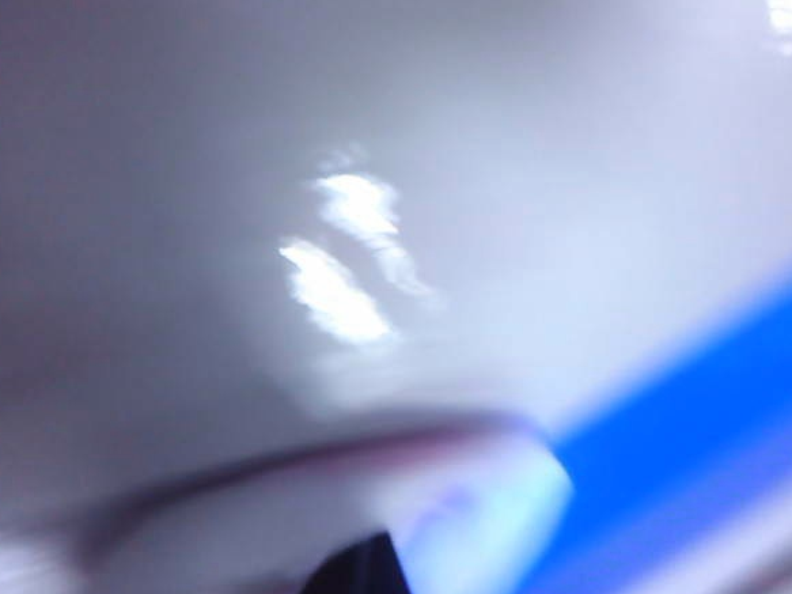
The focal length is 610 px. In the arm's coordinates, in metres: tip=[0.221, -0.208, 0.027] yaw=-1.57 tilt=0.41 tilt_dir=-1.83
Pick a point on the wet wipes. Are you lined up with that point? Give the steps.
Wet wipes: at (389, 511)
Where the gripper would land: (357, 505)
Error right in the image ≈ 0.005 m
Error up in the image ≈ -0.004 m
Image right, in the arm's axes = (cos(yaw), sin(yaw)) = (cos(-1.57), sin(-1.57)) = (0.001, -1.000)
Image up, in the arm's axes = (-sin(yaw), cos(yaw)) = (1.000, 0.001)
Move = error right · image right + error up · image up = 0.005 · (0.001, -1.000) + (-0.004) · (1.000, 0.001) = (-0.004, -0.005) m
Target = tip + move = (0.221, -0.208) + (-0.004, -0.005) = (0.217, -0.213) m
Distance to move = √((-0.004)² + (-0.005)²) = 0.006 m
Lined up (within 0.02 m)? 0.006 < 0.02, so yes
